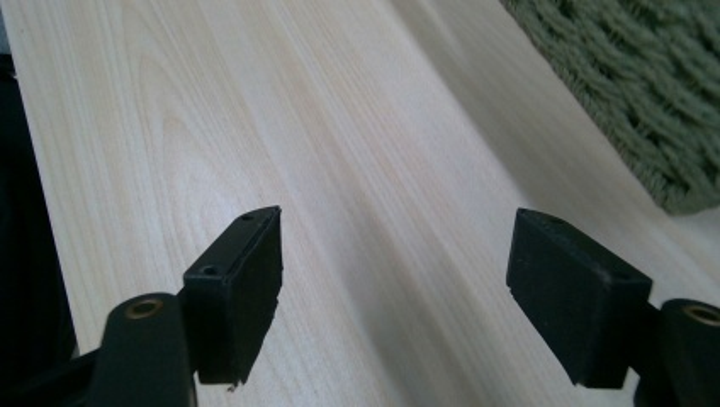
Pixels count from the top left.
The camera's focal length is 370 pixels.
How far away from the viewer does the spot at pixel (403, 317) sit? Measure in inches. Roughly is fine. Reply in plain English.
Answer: The camera is separated from the spot at pixel (403, 317) by 5 in.
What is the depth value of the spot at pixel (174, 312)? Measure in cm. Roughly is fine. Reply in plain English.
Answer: In this image, the depth of the spot at pixel (174, 312) is roughly 6 cm.
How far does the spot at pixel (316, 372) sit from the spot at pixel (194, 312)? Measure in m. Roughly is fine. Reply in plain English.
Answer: As the crow flies, the spot at pixel (194, 312) to the spot at pixel (316, 372) is 0.08 m.
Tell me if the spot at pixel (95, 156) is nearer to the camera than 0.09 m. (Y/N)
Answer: N
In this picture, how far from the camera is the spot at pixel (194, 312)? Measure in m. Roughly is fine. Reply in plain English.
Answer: From where the picture was taken, the spot at pixel (194, 312) is about 0.07 m away.
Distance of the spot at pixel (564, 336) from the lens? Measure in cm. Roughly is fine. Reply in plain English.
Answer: Seen from the camera, the spot at pixel (564, 336) lies at a depth of 8 cm.
